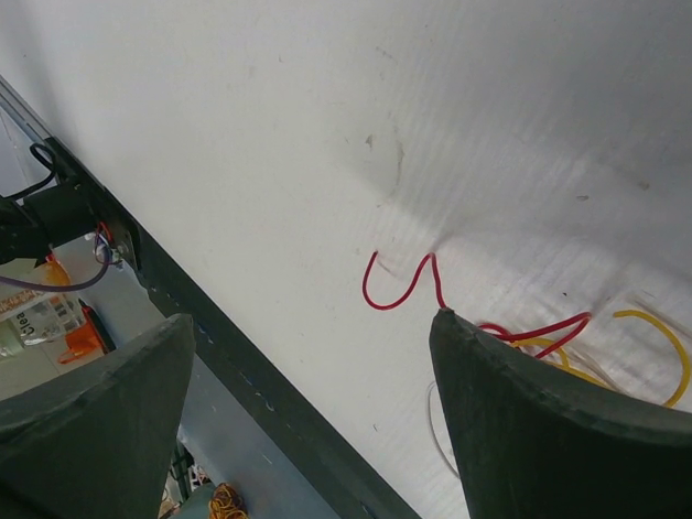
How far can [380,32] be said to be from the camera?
0.175 meters

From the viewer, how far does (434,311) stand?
22.3cm

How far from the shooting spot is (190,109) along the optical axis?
0.290m

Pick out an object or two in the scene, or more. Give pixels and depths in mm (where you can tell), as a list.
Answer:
- red strand [414, 282]
- black base rail [211, 336]: 459 mm

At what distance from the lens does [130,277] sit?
1.879 ft

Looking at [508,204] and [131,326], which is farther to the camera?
[131,326]

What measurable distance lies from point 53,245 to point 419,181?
1.543 ft

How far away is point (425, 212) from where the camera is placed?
19.9cm

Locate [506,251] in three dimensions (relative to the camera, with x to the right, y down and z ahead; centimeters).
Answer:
(6.0, -0.3, 18.2)

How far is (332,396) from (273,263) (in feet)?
0.343

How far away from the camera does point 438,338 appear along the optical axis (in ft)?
0.473

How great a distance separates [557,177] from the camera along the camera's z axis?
15.6 cm

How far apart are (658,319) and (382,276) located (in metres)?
0.116

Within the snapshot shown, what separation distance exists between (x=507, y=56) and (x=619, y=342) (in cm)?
10.2

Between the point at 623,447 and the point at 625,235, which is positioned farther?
the point at 625,235

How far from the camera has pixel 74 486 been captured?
7.2 centimetres

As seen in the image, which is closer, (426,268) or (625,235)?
(625,235)

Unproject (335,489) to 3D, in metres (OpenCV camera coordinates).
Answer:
(-0.010, 0.203, 0.417)
